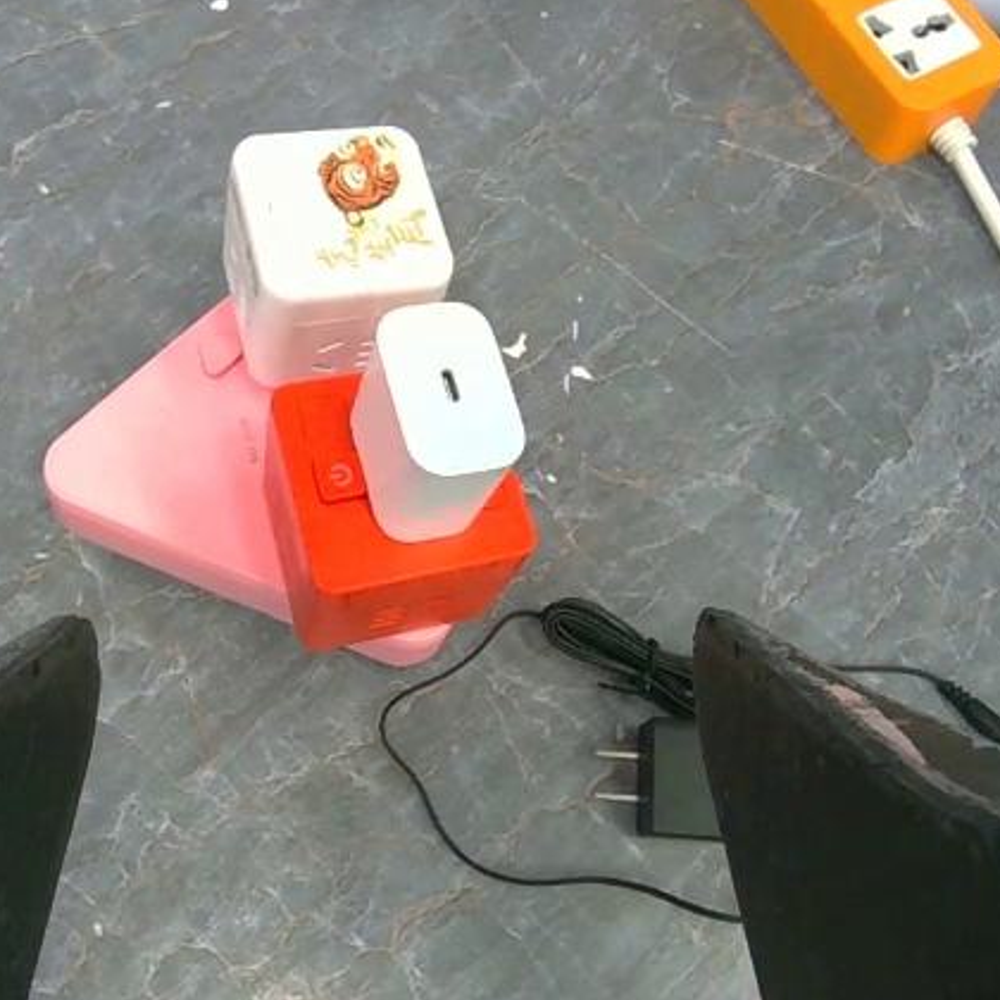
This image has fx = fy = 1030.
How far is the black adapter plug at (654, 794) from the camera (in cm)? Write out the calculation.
True span ≈ 3.2 cm
Edge pixels: (640, 731), (665, 837)
Apparent span = √((665 − 640)² + (837 − 731)²) = 109 px
Depth = focal length × true span / apparent span = 1030 × 3.2 / 109 = 30.2 cm
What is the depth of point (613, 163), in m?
0.400
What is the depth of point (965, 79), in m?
0.371
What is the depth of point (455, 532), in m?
0.256
